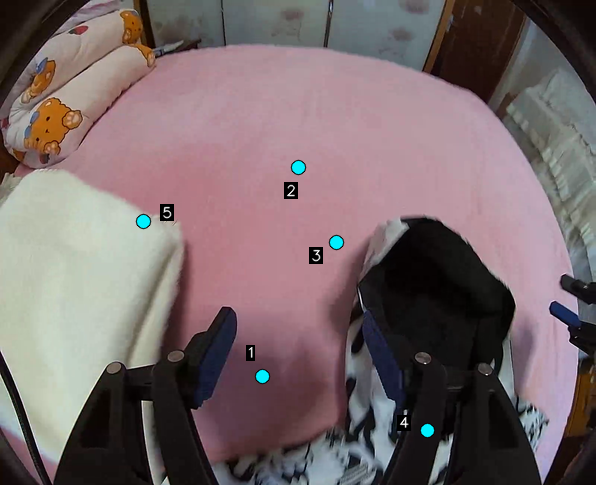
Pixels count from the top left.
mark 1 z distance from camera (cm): 21
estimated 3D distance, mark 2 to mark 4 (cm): 35
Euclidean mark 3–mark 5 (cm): 22
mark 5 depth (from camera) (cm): 18
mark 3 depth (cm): 28
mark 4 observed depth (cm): 4
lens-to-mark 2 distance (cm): 34
